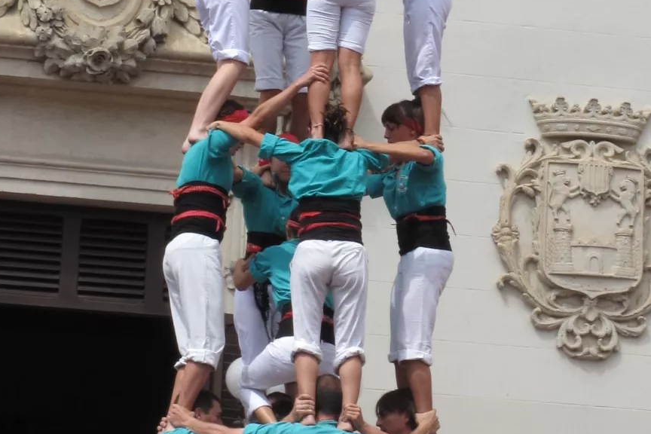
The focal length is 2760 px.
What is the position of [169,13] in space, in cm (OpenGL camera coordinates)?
(-113, 147, -1990)

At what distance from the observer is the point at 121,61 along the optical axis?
19.8 metres

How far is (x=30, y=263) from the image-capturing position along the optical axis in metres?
20.2

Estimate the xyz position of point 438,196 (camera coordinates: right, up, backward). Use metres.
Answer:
(0.64, 0.12, -15.65)

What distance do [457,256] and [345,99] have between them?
195 inches

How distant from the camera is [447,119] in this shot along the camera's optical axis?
20.3 metres

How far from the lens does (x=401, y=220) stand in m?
15.7

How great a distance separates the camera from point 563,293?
20.3m

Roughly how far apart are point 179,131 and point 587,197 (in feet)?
9.98

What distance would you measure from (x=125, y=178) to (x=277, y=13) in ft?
13.8

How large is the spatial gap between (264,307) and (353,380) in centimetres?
134

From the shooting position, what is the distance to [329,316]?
1538 centimetres

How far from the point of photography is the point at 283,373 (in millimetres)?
15292

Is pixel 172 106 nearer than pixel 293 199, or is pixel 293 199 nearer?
pixel 293 199

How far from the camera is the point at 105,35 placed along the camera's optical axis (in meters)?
19.8

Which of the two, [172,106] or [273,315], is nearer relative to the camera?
[273,315]

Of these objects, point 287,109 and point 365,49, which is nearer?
point 287,109

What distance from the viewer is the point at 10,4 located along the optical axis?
1982 cm

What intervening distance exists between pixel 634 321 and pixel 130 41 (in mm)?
4225

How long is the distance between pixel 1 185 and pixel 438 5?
501 centimetres

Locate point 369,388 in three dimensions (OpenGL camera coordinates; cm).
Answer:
(32, -123, -1978)
